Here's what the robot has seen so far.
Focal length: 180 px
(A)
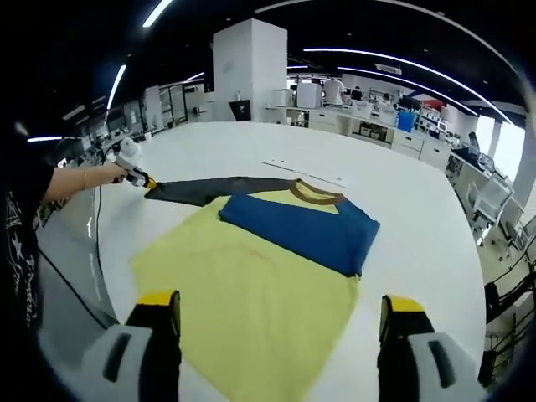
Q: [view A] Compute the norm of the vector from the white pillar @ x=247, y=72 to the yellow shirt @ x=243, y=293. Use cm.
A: 259.0 cm
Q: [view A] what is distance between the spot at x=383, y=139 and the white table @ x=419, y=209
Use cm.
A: 379.8 cm
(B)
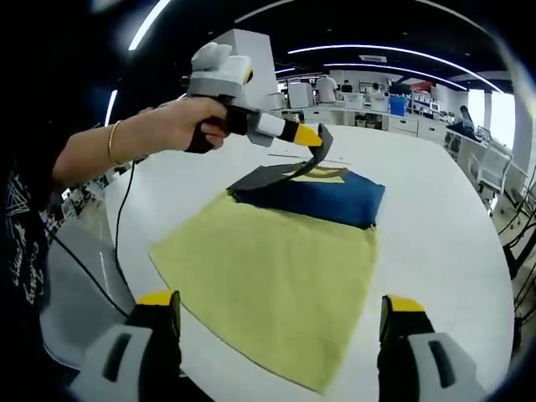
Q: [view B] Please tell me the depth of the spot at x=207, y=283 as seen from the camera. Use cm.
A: 22.0 cm
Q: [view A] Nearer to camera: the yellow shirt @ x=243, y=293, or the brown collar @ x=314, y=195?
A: the yellow shirt
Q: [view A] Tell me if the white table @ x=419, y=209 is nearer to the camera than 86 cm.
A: yes
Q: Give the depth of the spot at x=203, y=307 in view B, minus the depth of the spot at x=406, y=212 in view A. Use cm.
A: -17.1 cm
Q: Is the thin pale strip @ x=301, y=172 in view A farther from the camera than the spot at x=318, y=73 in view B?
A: no
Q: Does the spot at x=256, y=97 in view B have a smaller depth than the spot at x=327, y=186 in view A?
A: no
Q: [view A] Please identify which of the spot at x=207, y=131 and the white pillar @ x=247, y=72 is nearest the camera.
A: the spot at x=207, y=131
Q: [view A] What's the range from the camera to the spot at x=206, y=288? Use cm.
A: 23.0 cm
